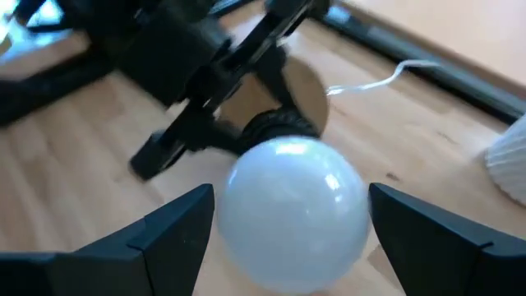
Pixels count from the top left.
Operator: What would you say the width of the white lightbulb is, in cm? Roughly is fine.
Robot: A gripper closing on the white lightbulb needs an opening of about 6 centimetres.
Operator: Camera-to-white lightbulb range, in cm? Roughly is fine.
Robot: From the viewpoint of this photo, the white lightbulb is 9 centimetres away.
